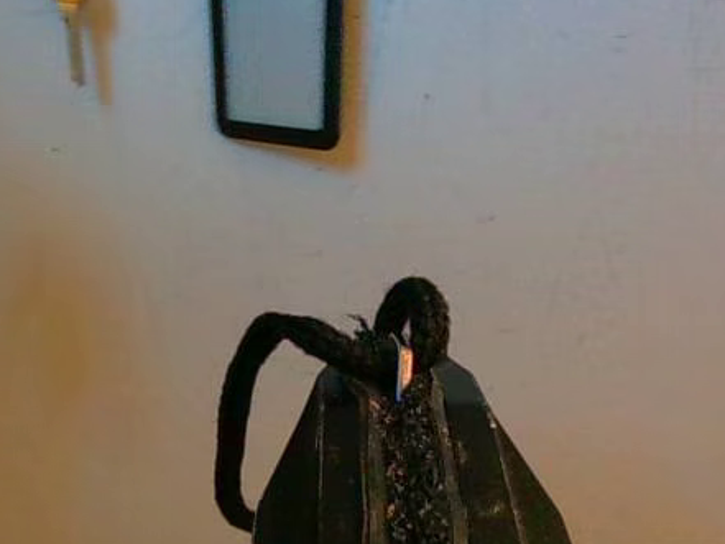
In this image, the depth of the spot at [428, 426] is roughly 8.3 centimetres.
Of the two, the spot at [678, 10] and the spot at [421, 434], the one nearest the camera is the spot at [421, 434].
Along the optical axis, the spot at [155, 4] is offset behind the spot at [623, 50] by 4.1 centimetres.
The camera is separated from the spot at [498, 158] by 25.7 centimetres.
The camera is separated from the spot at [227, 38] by 26.2 centimetres.
